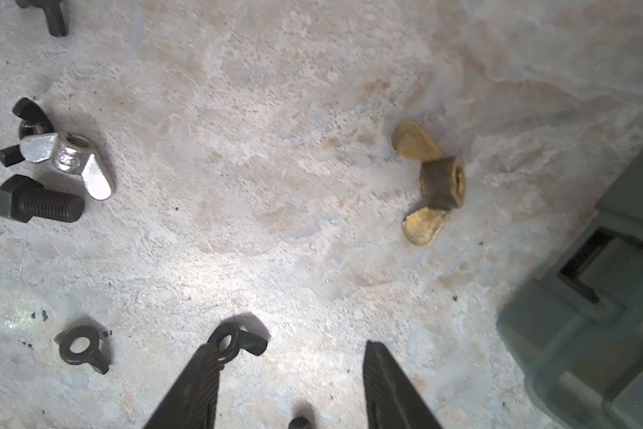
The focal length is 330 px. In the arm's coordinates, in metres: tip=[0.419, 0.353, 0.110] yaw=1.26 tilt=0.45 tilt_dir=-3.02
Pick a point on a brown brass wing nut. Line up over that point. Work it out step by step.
Brown brass wing nut: at (430, 182)
Going straight down, the gripper lands at: (319, 258)
Gap right in the picture ~ 0.054 m
Gap up in the picture ~ 0.041 m
Picture right, in the arm's axes = (cos(yaw), sin(yaw)) = (cos(1.26), sin(1.26)) = (0.306, 0.952)
Picture up, in the arm's axes = (-sin(yaw), cos(yaw)) = (-0.952, 0.306)
Move = gap right * picture right + gap up * picture up = 0.054 * (0.306, 0.952) + 0.041 * (-0.952, 0.306) = (-0.023, 0.064) m
New position = tip + move = (0.419, 0.353) + (-0.023, 0.064) = (0.396, 0.417) m
Distance to move = sqrt((-0.023)**2 + 0.064**2) = 0.068 m
Already lined up (within 0.02 m)? 0.068 >= 0.02, so no
